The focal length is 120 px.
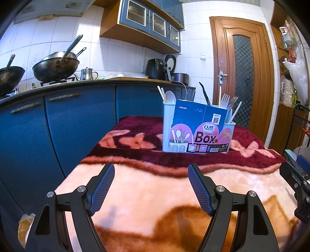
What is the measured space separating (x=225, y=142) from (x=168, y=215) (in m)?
0.229

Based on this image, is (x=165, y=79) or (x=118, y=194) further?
(x=165, y=79)

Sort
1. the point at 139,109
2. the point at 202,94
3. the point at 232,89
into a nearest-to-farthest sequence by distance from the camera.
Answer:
the point at 139,109 < the point at 232,89 < the point at 202,94

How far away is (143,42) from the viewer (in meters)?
1.091

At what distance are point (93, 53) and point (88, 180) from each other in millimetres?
1123

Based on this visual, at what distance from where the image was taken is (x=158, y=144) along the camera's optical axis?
1.070 feet

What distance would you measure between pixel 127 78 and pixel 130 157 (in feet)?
1.741

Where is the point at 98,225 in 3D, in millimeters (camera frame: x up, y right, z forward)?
(-112, -66, 101)

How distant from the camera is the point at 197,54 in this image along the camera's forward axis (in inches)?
51.24

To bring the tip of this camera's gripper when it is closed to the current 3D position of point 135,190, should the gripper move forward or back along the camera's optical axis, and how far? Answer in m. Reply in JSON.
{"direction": "forward", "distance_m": 0.034}

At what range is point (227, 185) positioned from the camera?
0.159 meters

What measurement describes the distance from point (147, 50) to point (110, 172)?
1.646 metres

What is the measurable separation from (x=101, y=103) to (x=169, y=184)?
530 mm

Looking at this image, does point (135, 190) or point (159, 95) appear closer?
point (135, 190)

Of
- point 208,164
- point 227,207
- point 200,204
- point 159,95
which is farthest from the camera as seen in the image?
point 159,95

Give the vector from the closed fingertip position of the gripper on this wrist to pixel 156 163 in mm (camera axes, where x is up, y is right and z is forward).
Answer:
(-25, 8, 99)

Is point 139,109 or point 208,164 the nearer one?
point 208,164

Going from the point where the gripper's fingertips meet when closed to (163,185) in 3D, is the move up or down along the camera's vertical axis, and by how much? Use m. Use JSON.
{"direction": "down", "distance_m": 0.048}

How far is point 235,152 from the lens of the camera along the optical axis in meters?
0.259

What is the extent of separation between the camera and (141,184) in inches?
6.94

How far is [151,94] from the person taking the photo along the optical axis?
33.66 inches

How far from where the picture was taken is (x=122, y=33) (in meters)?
0.807

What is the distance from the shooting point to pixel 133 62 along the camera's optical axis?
1.219 metres

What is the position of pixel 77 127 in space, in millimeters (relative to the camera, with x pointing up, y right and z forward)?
(27, -350, 483)

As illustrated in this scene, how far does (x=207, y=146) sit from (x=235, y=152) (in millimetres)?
88

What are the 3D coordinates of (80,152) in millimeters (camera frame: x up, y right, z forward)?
(-99, -361, 519)

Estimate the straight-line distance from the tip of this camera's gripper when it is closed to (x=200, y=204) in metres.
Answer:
0.070
